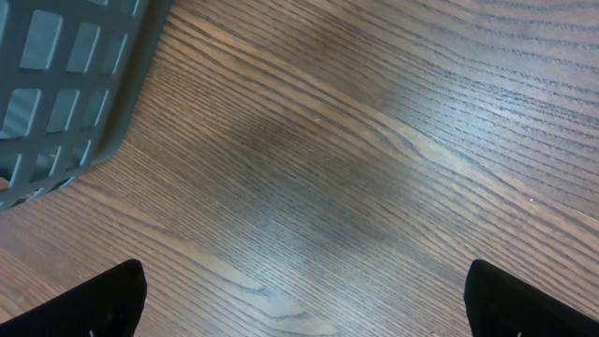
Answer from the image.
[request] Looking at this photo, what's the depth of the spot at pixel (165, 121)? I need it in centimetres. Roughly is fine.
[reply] Depth: 24 cm.
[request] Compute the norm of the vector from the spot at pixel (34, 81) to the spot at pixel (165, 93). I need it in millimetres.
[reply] It's about 95 mm.
